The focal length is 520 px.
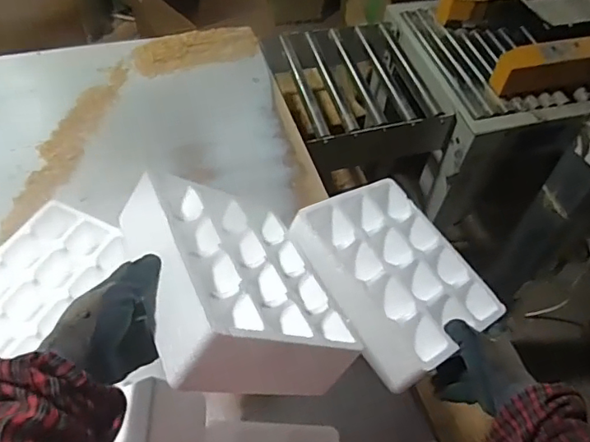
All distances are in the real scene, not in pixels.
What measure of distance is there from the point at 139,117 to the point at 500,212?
946mm

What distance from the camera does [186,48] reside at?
1177mm

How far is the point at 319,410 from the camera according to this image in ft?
2.146

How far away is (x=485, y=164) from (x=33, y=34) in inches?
56.07

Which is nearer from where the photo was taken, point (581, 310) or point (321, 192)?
point (321, 192)

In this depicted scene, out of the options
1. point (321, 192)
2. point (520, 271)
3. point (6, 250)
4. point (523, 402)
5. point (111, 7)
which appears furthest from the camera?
point (111, 7)

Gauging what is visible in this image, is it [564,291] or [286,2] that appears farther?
[286,2]

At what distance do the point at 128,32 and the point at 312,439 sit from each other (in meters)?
2.554

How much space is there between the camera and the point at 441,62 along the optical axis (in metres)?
1.329

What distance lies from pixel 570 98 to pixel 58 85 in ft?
3.868

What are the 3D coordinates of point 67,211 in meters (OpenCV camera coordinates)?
(-0.338, -0.014, 0.779)

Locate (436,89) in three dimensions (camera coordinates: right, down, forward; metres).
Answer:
(0.346, -0.321, 1.253)

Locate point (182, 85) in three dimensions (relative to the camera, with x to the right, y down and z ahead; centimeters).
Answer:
(-23.7, -28.7, 109.6)

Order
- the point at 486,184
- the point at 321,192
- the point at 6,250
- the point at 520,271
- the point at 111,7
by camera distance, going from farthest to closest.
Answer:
1. the point at 111,7
2. the point at 486,184
3. the point at 520,271
4. the point at 321,192
5. the point at 6,250

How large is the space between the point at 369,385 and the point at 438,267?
0.187m

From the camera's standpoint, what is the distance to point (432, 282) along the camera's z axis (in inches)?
25.78

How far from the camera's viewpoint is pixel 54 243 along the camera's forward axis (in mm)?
751

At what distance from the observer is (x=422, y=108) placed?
1.324 metres

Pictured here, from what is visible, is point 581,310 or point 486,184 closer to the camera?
point 486,184

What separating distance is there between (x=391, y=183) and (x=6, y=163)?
67.7 cm

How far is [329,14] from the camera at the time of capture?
2.702 m

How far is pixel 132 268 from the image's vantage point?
0.458m

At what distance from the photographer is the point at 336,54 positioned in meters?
1.360
